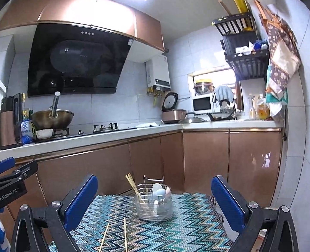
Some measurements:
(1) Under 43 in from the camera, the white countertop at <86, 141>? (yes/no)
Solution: yes
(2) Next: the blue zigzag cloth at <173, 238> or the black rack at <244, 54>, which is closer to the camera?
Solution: the blue zigzag cloth
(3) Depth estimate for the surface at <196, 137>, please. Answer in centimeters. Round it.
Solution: 114 cm
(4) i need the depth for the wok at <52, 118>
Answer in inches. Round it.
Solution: 24 in
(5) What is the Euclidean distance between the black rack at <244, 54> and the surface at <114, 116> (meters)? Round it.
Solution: 1.35 m
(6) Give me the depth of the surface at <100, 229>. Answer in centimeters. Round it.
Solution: 36 cm
